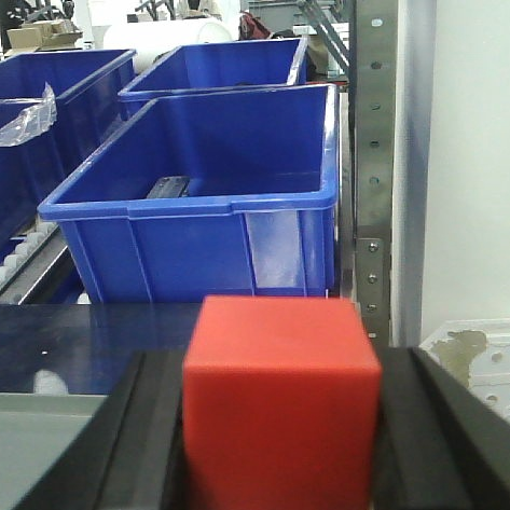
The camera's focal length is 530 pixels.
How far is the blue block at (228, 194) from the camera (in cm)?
61.7
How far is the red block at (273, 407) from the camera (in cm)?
8.5
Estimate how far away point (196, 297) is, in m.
0.668
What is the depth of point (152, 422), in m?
0.085
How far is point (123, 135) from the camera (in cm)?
83.4
